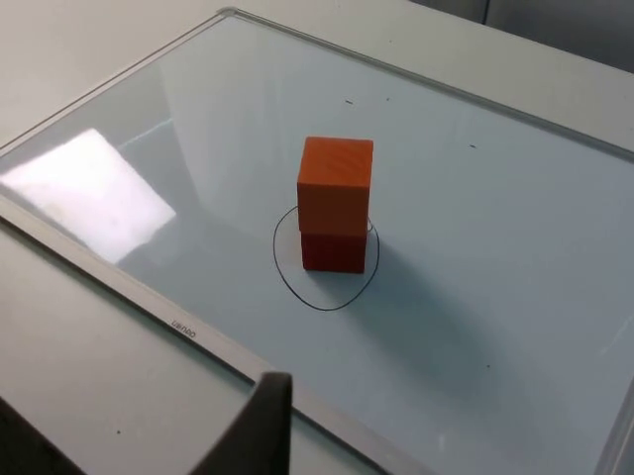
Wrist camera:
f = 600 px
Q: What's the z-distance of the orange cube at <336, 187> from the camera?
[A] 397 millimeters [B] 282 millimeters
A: A
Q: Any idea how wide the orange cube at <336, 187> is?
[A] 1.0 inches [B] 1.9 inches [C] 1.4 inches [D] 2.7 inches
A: B
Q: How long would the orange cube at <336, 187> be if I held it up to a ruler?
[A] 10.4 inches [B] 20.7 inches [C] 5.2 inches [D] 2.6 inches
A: D
